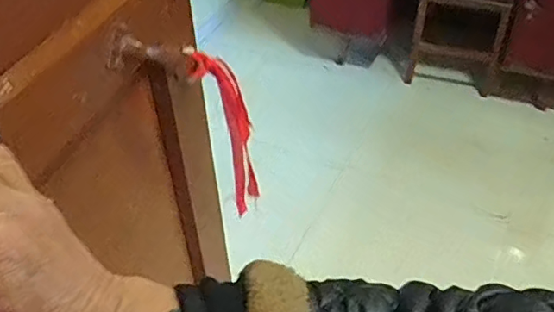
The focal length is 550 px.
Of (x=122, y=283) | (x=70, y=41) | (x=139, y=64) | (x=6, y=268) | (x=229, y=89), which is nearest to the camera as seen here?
(x=6, y=268)

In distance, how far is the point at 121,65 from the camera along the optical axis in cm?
42.5

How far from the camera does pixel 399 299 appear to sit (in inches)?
12.87

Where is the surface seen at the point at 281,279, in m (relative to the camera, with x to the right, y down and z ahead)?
(0.003, 0.071, 0.317)

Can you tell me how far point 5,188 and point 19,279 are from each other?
0.152ft

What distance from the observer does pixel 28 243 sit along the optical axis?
0.269 meters

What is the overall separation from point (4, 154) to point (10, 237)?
4.5cm

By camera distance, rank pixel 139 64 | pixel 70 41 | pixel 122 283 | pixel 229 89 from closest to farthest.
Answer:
pixel 122 283 → pixel 70 41 → pixel 139 64 → pixel 229 89

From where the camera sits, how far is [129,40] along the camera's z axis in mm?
420

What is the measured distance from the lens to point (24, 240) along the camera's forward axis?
0.269 metres

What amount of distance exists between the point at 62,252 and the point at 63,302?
2.6 centimetres

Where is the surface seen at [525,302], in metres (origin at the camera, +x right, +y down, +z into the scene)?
(0.132, 0.078, 0.290)

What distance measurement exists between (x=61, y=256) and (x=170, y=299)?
6.3 cm

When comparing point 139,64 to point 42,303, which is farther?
point 139,64

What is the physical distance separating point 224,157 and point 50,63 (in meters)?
0.263

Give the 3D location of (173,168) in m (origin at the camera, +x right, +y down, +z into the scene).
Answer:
(-0.107, 0.013, 0.572)

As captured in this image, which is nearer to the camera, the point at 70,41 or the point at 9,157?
the point at 9,157

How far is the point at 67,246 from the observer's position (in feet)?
0.961

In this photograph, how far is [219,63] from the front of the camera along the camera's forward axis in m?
0.517

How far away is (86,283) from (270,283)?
0.099m

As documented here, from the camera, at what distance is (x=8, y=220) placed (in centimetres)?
26.7

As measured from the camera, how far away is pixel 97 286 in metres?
0.297

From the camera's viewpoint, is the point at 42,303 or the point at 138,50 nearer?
the point at 42,303
